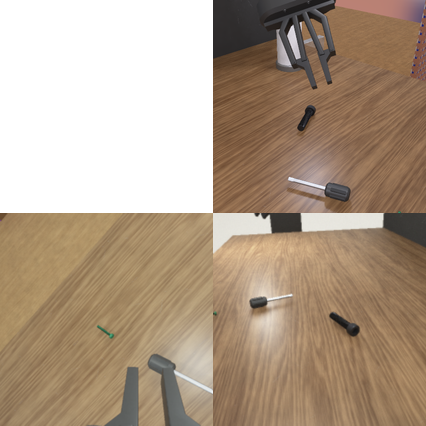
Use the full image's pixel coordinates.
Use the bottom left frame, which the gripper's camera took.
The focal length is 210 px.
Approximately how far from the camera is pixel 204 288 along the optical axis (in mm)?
324

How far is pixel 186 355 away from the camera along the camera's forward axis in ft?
1.040

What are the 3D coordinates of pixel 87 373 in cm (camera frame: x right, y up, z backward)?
(-3.4, -9.9, -39.0)

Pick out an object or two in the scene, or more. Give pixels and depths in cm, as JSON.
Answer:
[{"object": "screwdriver", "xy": [164, 362], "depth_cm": 30.8}, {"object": "bolt", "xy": [106, 332], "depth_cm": 38.1}]

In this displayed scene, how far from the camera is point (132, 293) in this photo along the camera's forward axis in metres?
0.380

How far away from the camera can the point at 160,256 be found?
14.52 inches

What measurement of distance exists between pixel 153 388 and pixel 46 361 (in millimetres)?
222

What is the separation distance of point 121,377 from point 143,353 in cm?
5.7

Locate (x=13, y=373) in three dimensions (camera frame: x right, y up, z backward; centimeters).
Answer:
(-19.0, -11.3, -46.7)

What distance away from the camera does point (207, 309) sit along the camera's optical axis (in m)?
0.315

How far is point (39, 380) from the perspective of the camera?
435 millimetres

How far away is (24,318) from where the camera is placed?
1.662 m

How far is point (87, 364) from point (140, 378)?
0.103m

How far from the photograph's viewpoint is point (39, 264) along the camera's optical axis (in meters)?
1.706
